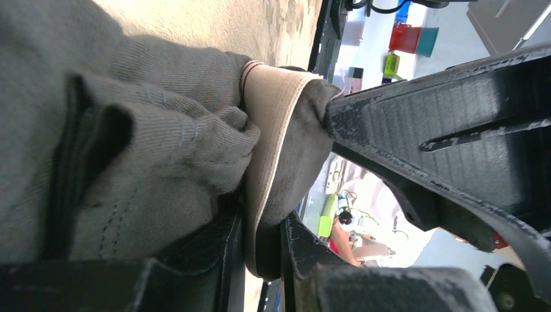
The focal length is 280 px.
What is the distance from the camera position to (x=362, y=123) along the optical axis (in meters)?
0.094

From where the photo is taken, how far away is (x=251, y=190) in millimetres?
109

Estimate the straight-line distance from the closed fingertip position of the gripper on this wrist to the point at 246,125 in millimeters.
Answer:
53

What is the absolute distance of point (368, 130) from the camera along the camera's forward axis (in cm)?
9.4

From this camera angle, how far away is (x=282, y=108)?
97 millimetres

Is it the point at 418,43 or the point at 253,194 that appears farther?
the point at 418,43

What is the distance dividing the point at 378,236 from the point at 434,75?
1120 millimetres

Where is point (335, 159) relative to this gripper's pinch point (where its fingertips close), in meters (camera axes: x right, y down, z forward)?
(0.142, -0.019, 0.524)

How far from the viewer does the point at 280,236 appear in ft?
0.298

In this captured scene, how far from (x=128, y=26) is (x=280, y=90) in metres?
0.049

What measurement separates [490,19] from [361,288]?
918 millimetres

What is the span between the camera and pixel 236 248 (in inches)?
3.23

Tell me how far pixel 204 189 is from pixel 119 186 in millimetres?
35

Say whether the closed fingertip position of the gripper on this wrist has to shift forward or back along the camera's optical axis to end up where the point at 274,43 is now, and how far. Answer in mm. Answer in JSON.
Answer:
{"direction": "forward", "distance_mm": 25}

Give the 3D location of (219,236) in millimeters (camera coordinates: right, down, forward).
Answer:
(-19, 26, 91)

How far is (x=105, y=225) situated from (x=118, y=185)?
0.012 metres

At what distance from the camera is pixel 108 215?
6.7 centimetres

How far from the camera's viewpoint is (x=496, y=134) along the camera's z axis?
0.095 metres

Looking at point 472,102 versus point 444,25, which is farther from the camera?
point 444,25

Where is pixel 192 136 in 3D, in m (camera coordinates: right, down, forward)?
(-0.023, -0.005, 0.073)

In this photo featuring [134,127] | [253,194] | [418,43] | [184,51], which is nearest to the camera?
[134,127]

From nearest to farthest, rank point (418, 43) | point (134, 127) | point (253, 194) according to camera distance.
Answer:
1. point (134, 127)
2. point (253, 194)
3. point (418, 43)

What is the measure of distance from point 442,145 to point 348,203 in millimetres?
1088

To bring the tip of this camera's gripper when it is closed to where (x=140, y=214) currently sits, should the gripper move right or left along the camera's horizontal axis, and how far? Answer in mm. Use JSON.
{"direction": "left", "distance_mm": 31}

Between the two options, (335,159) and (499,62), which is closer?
(499,62)

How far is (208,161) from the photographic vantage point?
0.086m

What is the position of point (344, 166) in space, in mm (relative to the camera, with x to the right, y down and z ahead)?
(274, 39, 1174)
